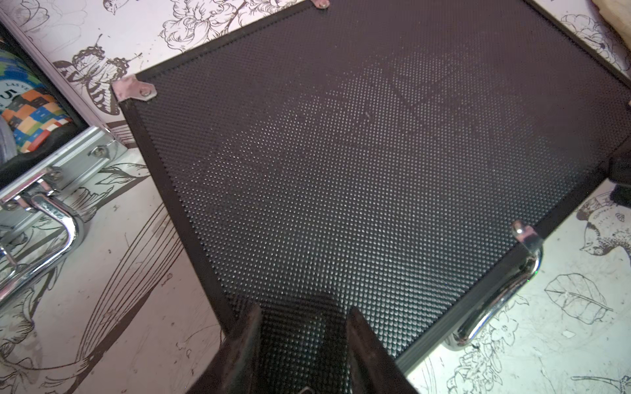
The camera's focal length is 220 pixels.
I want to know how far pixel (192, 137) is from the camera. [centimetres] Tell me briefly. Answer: Approximately 12.4cm.
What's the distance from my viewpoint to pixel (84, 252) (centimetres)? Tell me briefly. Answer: Roughly 15.7cm from the viewpoint.
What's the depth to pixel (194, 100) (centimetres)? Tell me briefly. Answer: Estimated at 13.2cm.
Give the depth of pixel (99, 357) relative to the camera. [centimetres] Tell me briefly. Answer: Looks like 14.0cm.
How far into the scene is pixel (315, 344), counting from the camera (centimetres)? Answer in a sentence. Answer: Pixel (315, 344) sits about 9.6cm away.
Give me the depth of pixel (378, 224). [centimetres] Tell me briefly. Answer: Depth: 11.6cm.
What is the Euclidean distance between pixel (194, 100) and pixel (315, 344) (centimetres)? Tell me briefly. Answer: About 13.8cm apart.
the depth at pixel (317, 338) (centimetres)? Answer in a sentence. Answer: I'd say 9.6cm.
